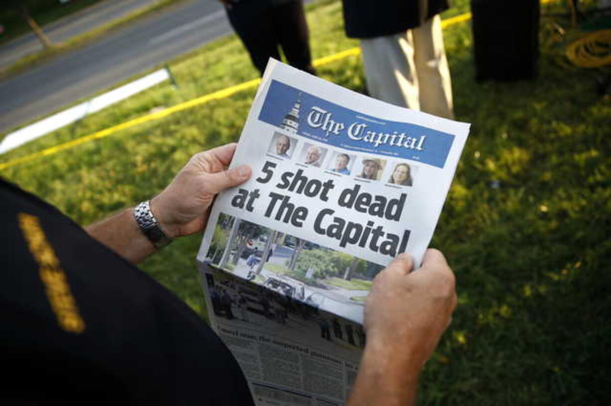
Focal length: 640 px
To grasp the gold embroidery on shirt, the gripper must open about 2.0 cm.
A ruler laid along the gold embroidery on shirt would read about 11.3 cm.
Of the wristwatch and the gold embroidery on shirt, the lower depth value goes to the gold embroidery on shirt.
